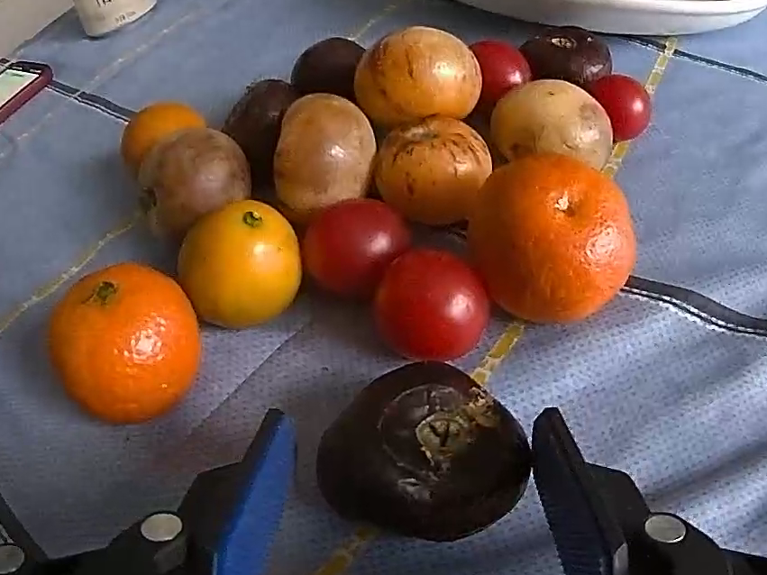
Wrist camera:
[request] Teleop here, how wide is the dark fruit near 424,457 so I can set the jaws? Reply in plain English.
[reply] From the image, the width of the dark fruit near 424,457 is estimated at 0.04 meters.
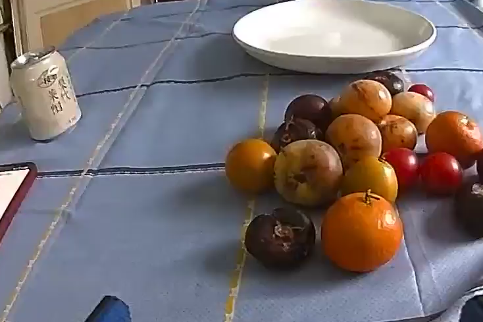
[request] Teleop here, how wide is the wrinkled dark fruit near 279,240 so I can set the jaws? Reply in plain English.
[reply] From the image, the width of the wrinkled dark fruit near 279,240 is estimated at 0.04 meters.
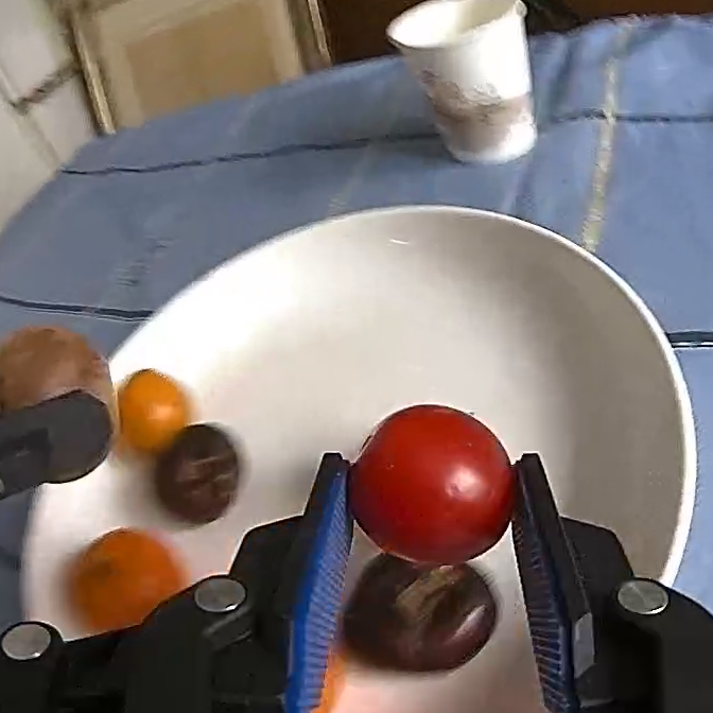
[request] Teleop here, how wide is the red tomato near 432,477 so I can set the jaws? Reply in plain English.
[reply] From the image, the width of the red tomato near 432,477 is estimated at 0.03 meters.
